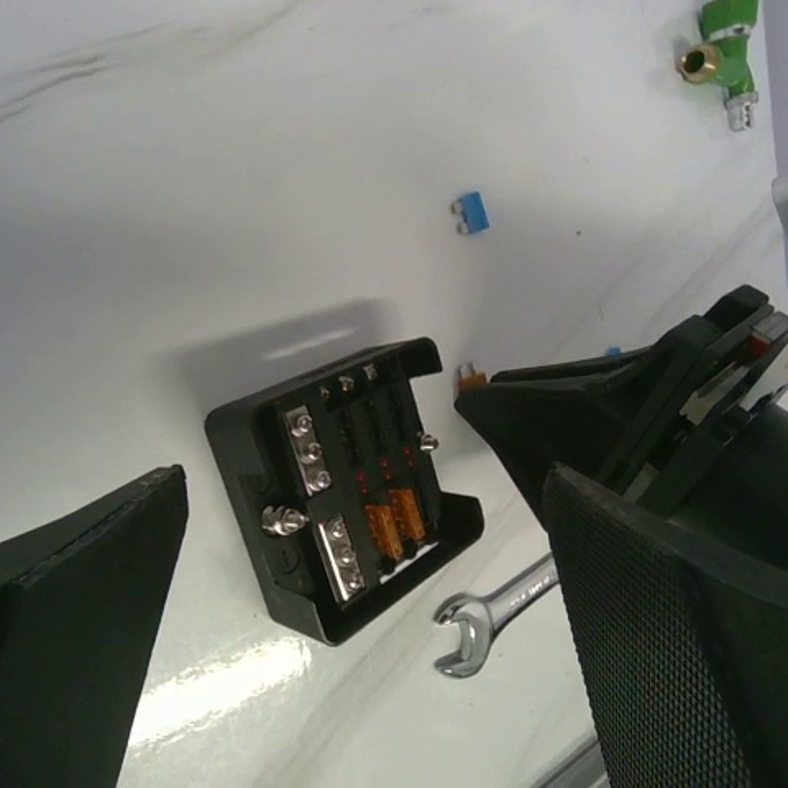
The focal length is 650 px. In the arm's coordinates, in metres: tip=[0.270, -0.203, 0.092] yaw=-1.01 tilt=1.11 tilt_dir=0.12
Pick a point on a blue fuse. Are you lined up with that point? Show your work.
Blue fuse: pixel (471, 214)
Going straight down, the gripper lands at: (177, 464)
Error right in the image: about 0.147 m
Error up in the image: about 0.117 m
Image right, in the arm's axes = (cos(yaw), sin(yaw)) = (cos(-1.01), sin(-1.01)) = (0.532, -0.847)
Image up, in the arm's axes = (-sin(yaw), cos(yaw)) = (0.847, 0.532)
Move = error right * image right + error up * image up = 0.147 * (0.532, -0.847) + 0.117 * (0.847, 0.532) = (0.177, -0.062) m
Goal = tip + move = (0.270, -0.203) + (0.177, -0.062) = (0.447, -0.265) m
Distance to move = sqrt(0.177^2 + (-0.062)^2) = 0.188 m
Lined up (within 0.02 m)? 0.188 >= 0.02, so no
